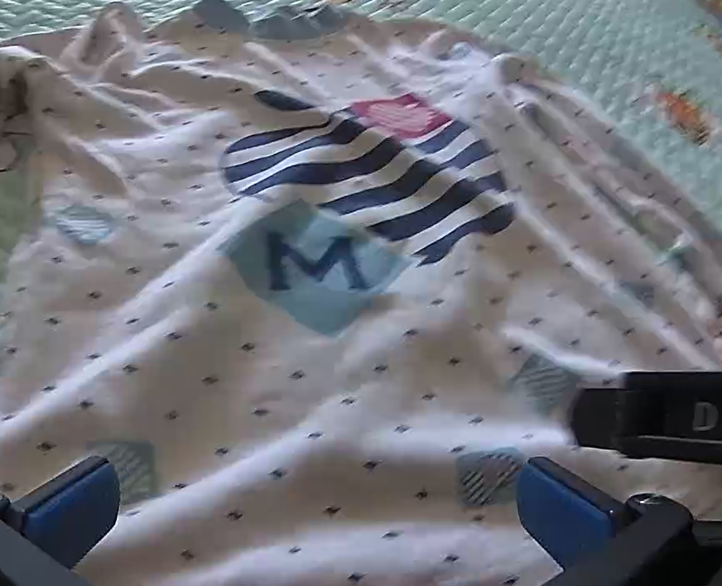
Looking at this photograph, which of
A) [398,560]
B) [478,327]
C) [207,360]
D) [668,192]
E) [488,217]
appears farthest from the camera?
[668,192]

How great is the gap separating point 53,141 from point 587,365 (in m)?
0.300

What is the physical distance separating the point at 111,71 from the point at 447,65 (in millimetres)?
243

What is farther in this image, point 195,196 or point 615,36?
point 615,36

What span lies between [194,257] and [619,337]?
21.2cm

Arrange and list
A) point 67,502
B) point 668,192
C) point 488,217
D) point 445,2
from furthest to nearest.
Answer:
point 445,2
point 668,192
point 488,217
point 67,502

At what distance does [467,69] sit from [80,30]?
28.8 centimetres

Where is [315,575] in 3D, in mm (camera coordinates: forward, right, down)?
(196, -14, 96)

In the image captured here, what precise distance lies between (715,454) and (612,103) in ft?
1.458

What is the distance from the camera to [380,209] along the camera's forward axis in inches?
12.63

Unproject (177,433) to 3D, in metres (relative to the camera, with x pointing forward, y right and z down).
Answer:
(0.220, -0.068, 0.052)

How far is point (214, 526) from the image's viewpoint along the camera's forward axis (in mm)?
200

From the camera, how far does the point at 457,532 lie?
21.8cm

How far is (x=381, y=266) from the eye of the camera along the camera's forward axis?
0.295 metres

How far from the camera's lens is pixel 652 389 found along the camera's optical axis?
127mm

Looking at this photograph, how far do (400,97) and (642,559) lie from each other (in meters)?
0.374

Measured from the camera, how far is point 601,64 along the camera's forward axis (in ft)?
1.779

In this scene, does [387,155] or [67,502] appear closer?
[67,502]

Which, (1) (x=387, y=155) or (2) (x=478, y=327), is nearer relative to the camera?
(2) (x=478, y=327)

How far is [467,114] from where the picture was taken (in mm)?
389

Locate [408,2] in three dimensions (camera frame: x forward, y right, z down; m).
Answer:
(0.534, 0.047, -0.272)

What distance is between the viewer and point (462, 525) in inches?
8.67

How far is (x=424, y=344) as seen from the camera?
27.1cm
